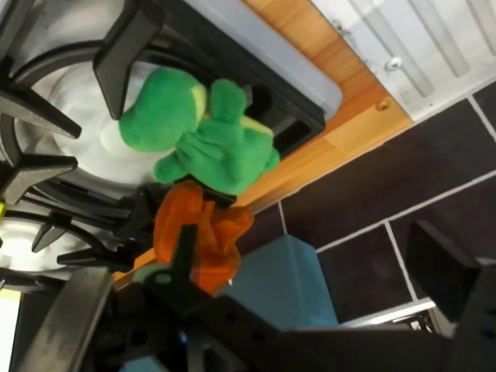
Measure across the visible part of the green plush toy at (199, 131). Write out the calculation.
Real size ≈ 6.0 cm
Edges: (121, 118), (272, 144)
Size in pixels = √((272 - 121)² + (144 - 118)²) = 153 px
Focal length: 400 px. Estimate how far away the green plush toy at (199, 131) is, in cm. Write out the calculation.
Depth = focal length · real size / size in pixels = 400 · 6.0 / 153 = 15.7 cm
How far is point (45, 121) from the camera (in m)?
0.160
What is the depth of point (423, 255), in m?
0.141
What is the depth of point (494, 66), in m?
0.202
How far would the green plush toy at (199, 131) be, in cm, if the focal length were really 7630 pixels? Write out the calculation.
Depth = focal length · real size / size in pixels = 7630 · 6.0 / 153 = 299.2 cm
